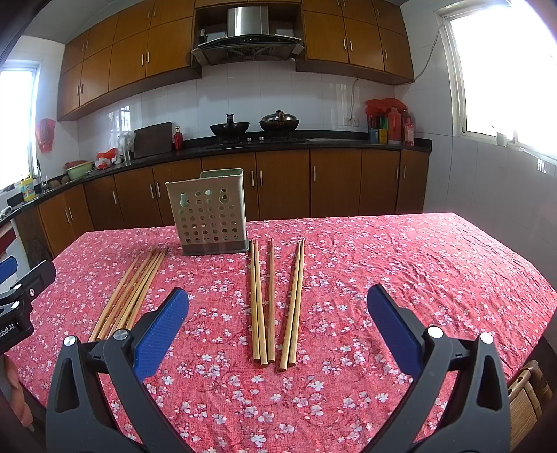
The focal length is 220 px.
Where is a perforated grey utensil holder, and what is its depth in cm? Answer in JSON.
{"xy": [208, 205], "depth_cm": 34.2}
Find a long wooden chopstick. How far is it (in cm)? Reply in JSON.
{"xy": [283, 363], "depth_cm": 17.9}
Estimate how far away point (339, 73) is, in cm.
161.7
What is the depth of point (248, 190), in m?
1.478
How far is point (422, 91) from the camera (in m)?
1.366
